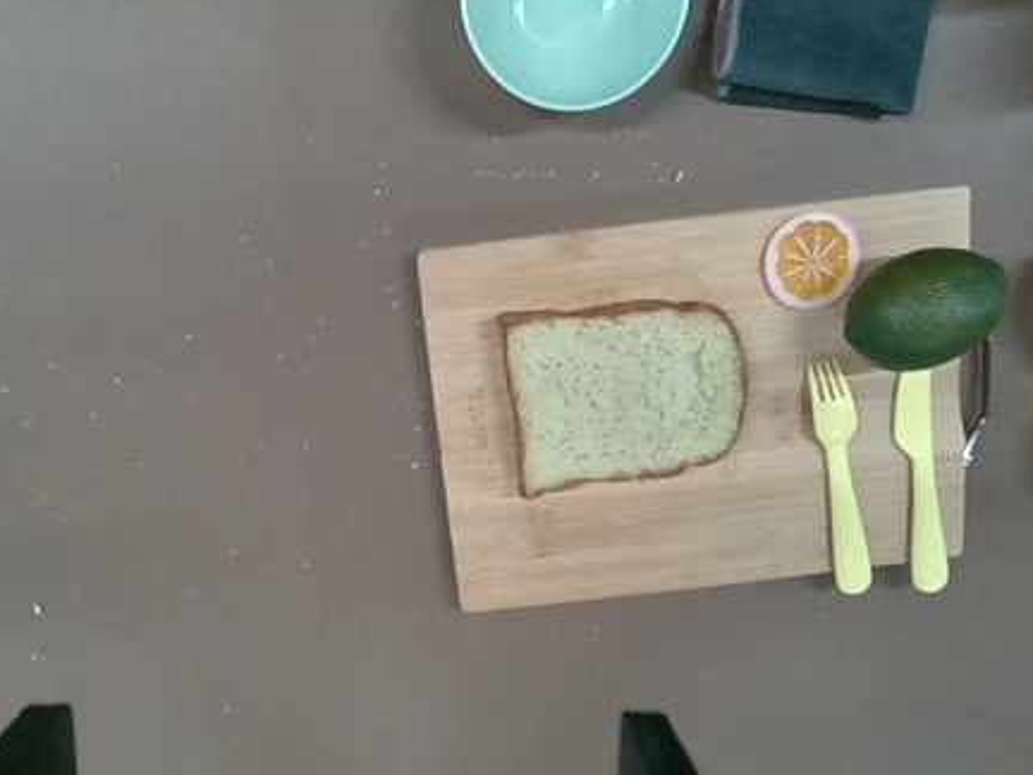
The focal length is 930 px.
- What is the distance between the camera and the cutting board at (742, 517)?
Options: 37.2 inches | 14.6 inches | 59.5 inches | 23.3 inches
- 23.3 inches
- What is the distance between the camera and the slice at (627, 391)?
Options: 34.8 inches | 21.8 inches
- 21.8 inches
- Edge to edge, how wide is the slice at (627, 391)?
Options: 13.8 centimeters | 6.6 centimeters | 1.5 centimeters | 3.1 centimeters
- 13.8 centimeters
